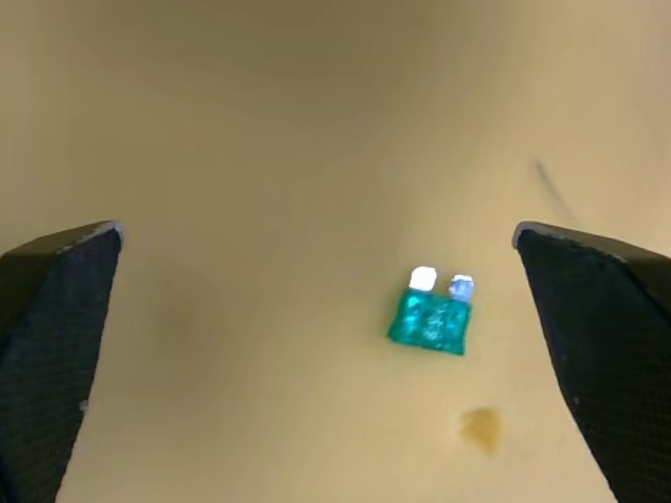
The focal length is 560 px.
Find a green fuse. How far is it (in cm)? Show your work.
Position in the image: (429, 317)
Opposite edges: (397, 302), (469, 316)
Apparent size = √((469 − 397)² + (316 − 302)²) = 73 px
Actual size ≈ 1.6 cm
Depth = focal length × actual size / apparent size = 560 × 1.6 / 73 = 12.3 cm
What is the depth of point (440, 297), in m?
0.12
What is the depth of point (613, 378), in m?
0.07
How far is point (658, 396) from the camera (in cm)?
6.5
